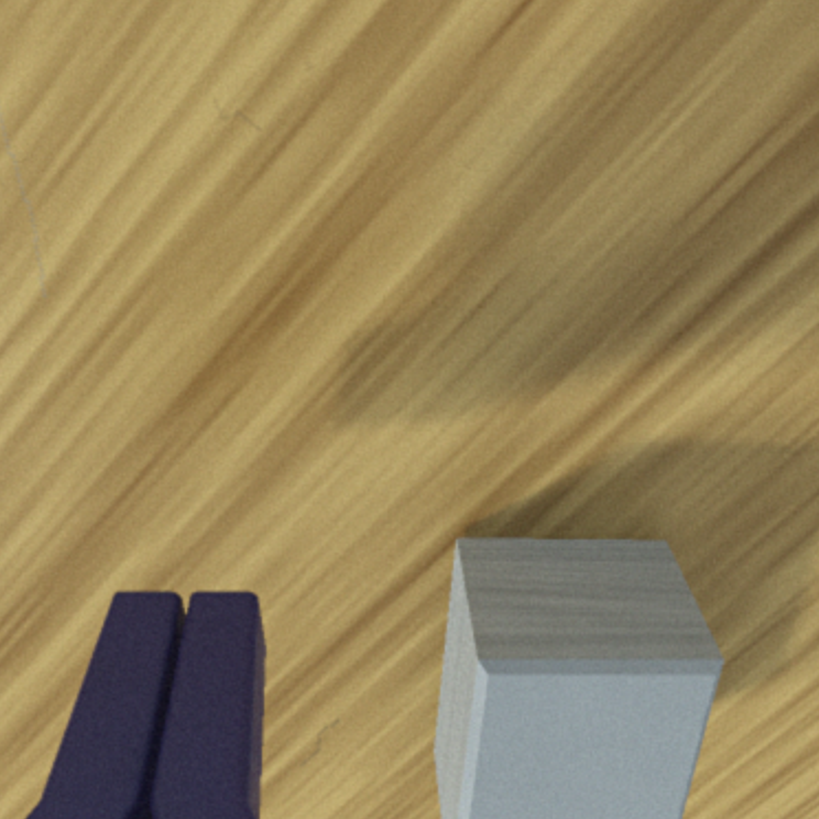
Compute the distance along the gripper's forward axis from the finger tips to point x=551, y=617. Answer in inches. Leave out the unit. 0.4
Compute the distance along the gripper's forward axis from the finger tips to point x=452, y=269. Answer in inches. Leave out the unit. 1.6
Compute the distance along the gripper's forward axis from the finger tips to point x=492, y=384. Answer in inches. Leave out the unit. 1.4
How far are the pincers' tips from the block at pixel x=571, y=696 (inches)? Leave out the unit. 2.1
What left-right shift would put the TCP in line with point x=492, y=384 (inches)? 1.6 right
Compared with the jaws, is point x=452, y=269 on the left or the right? right
